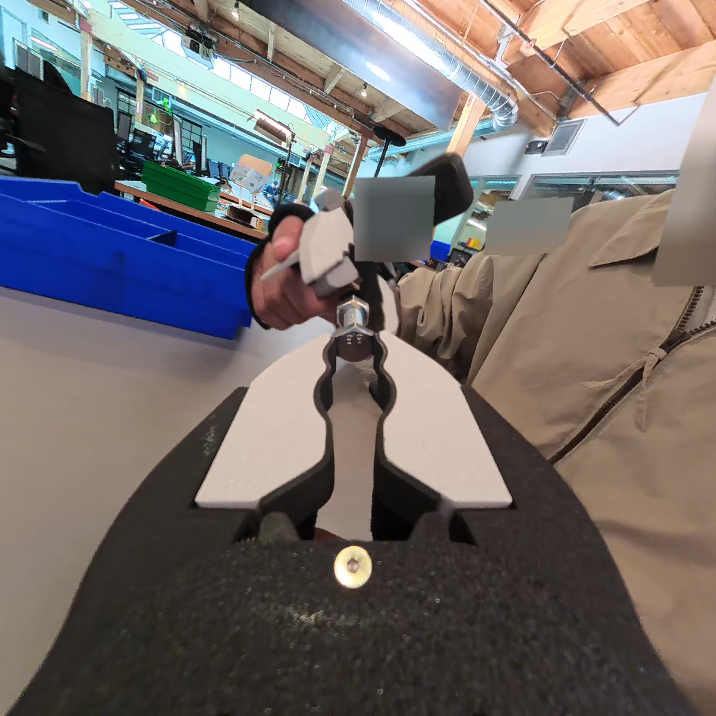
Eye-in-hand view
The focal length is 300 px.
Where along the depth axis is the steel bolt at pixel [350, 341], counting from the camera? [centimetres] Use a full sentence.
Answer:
Along the camera's viewing axis, the steel bolt at pixel [350, 341] is 13.0 centimetres out.
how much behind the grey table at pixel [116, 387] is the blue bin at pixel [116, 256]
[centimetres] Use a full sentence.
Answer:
The front-to-back separation from the grey table at pixel [116, 387] back to the blue bin at pixel [116, 256] is 6.7 centimetres.
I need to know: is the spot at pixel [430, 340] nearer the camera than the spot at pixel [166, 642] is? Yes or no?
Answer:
No
